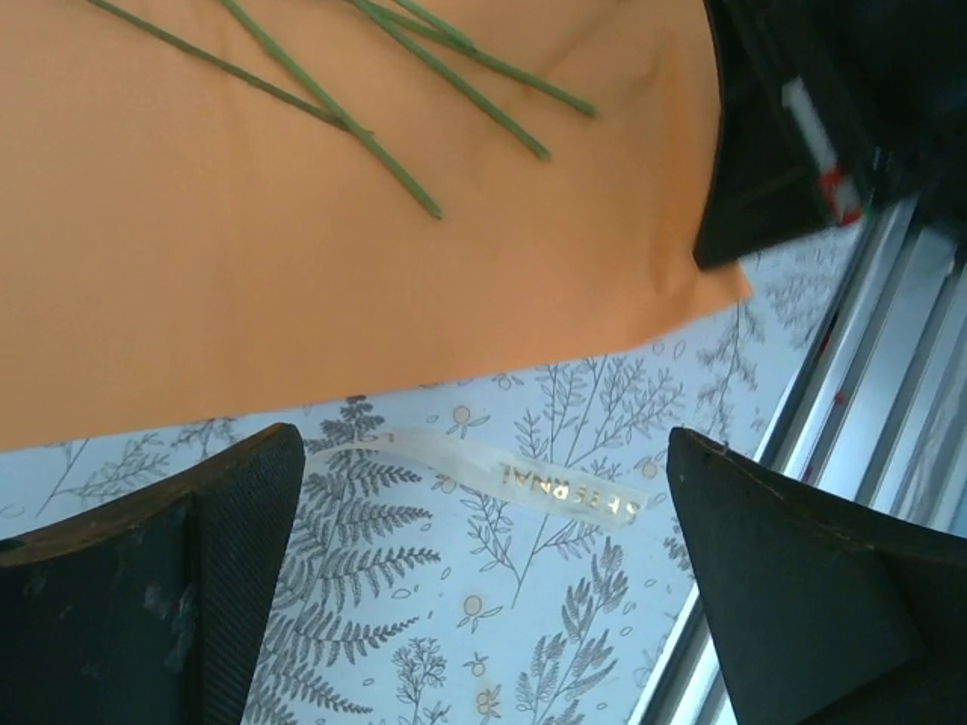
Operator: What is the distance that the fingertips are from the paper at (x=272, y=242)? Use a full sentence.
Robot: The paper at (x=272, y=242) lies roughly 20.0 centimeters from the fingertips.
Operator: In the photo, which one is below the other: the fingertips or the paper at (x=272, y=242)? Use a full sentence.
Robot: The fingertips appear below the paper at (x=272, y=242) in the photo.
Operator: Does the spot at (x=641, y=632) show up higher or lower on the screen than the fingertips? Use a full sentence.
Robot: In the photo, the spot at (x=641, y=632) appears lower than the fingertips.
